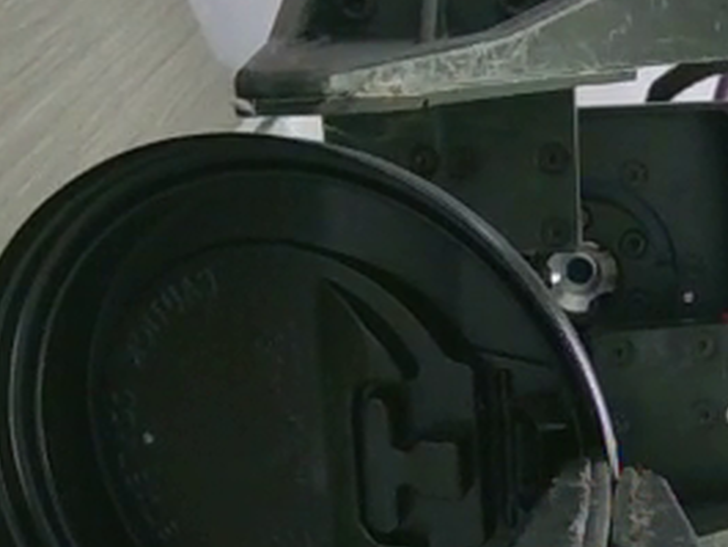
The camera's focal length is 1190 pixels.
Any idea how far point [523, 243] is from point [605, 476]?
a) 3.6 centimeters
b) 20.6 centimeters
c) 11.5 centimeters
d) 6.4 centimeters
c)
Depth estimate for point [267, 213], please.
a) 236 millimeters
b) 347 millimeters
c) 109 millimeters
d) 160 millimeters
d)
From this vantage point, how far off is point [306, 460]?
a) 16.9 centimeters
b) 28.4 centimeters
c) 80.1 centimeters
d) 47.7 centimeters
a)
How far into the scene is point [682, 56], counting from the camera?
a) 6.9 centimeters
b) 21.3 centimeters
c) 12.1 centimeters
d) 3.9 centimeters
b)
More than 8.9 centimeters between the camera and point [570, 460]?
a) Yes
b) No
a)
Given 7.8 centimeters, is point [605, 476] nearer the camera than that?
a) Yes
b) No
b)
